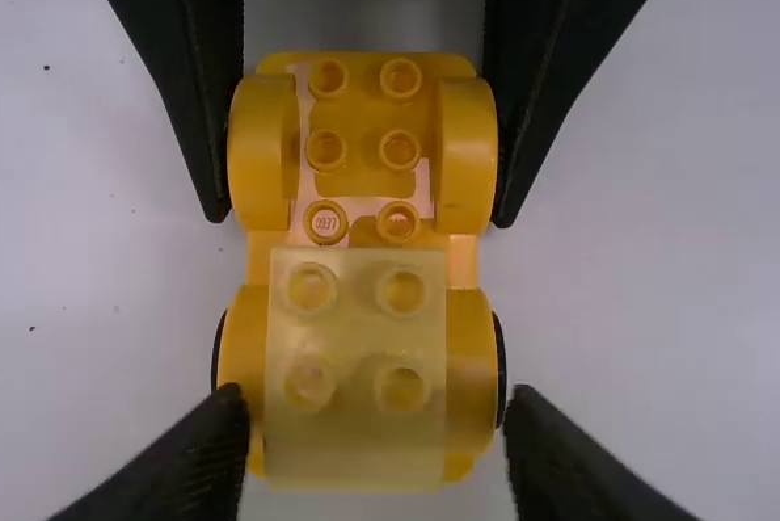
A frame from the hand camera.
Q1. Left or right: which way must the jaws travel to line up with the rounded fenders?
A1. left

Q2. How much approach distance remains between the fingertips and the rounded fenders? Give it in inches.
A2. 1.1

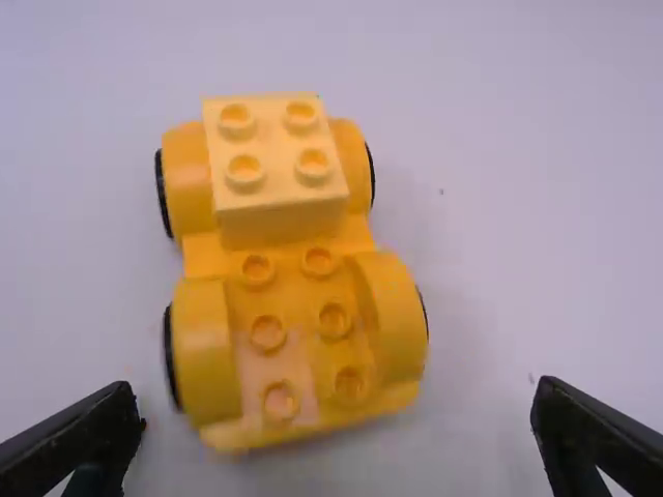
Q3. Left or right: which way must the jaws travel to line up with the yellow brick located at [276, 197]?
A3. left

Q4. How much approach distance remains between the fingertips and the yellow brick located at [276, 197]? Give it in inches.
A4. 0.8

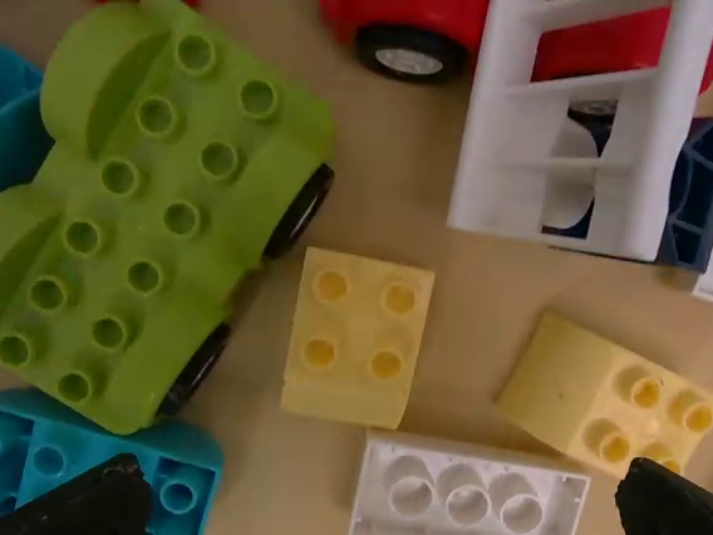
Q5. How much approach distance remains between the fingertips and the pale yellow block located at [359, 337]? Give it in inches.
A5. 1.4

